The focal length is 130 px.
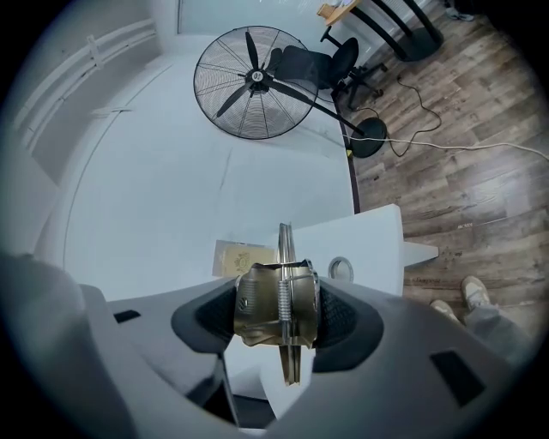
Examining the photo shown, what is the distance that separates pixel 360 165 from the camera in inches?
41.54

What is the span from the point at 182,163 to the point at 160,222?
351 millimetres

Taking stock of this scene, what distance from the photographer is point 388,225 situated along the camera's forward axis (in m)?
0.172

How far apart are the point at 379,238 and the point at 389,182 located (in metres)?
0.954

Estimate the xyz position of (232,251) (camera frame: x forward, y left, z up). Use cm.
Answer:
(54.4, 19.1, -15.7)

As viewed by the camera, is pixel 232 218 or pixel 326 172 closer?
pixel 232 218

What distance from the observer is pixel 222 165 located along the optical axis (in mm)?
698

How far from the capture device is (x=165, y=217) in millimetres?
540

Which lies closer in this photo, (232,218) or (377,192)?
(232,218)

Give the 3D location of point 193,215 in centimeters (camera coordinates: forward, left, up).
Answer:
(59.3, 42.0, 0.2)

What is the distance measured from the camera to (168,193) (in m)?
0.566

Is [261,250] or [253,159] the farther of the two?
[253,159]

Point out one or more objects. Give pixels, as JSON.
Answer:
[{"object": "gold metal clip", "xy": [277, 301]}]

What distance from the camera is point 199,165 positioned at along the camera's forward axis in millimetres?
650

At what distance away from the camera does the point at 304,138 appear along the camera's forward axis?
97.0 centimetres

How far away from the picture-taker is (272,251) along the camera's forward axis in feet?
1.973

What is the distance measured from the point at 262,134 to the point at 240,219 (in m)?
0.593

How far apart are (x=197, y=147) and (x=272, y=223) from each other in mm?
648
